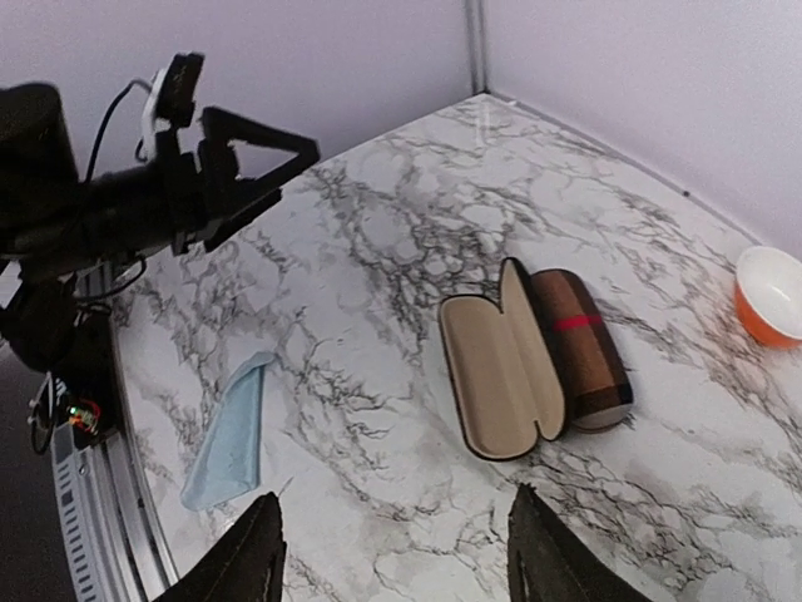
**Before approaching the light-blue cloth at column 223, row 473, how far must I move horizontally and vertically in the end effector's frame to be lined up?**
left 14.7 cm, then down 19.8 cm

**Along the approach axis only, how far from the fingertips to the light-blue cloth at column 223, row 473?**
approx. 17.7 cm

